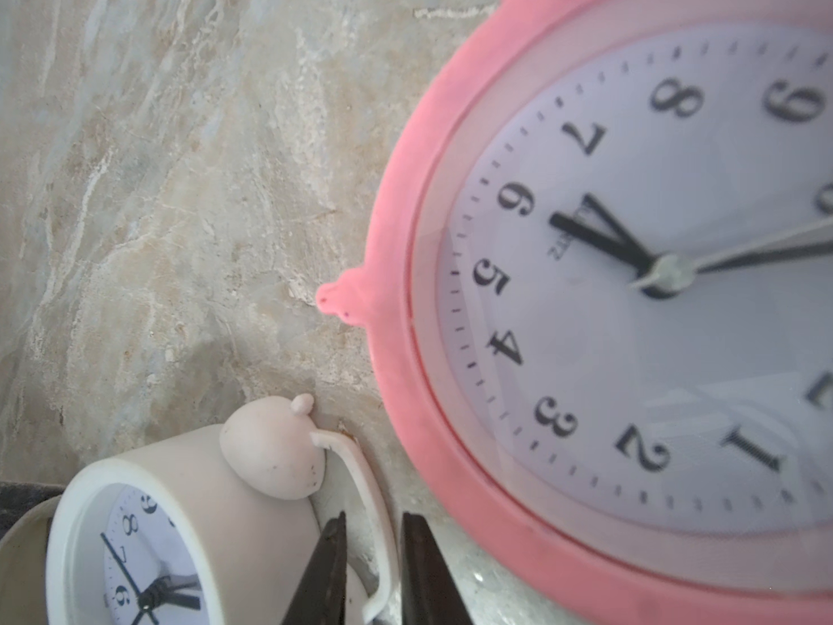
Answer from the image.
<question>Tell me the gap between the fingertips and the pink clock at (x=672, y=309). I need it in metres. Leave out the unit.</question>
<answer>0.078</answer>
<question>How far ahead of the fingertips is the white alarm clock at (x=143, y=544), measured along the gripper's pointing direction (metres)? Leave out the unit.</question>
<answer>0.017</answer>
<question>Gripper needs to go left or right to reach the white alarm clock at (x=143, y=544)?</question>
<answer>left</answer>
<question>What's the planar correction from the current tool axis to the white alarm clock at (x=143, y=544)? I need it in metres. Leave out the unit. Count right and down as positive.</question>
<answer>[-0.077, 0.031]</answer>
